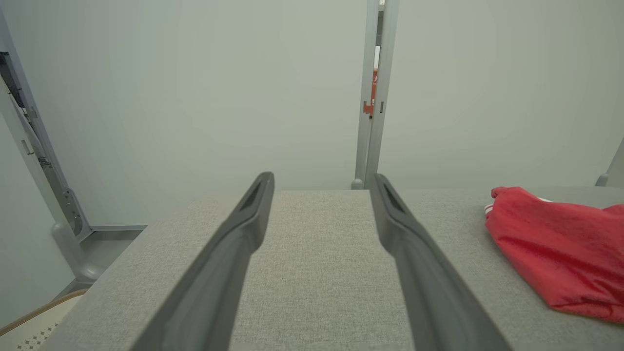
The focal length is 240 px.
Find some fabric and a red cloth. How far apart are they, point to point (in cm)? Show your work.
Fabric: at (308, 321), depth ~ 23.5 cm
Red cloth: at (559, 239), depth ~ 25.7 cm
Offset across the image ~ 29.2 cm
Depth offset = 25.7 - 23.5 = 2.2 cm
Total distance = sqrt(offset across the image**2 + depth offset**2) = sqrt(29.2**2 + 2.2**2) = 29.3 cm
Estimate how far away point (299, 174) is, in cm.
79.1
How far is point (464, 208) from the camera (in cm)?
41.3
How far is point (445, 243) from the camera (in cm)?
32.9
